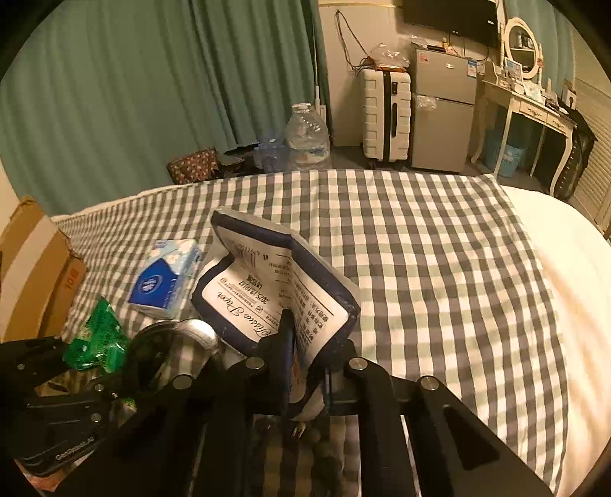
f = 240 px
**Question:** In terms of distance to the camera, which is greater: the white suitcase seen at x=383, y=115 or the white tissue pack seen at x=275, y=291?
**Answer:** The white suitcase sits farther back.

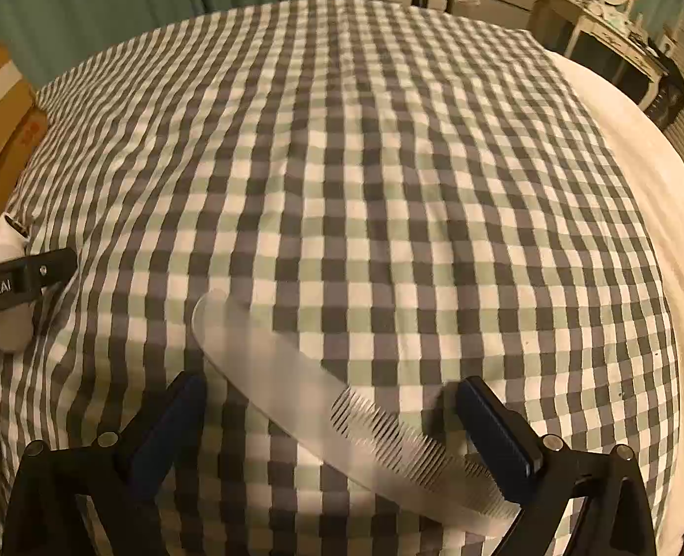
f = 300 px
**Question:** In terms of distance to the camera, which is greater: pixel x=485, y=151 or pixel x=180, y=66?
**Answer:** Pixel x=180, y=66 sits farther back.

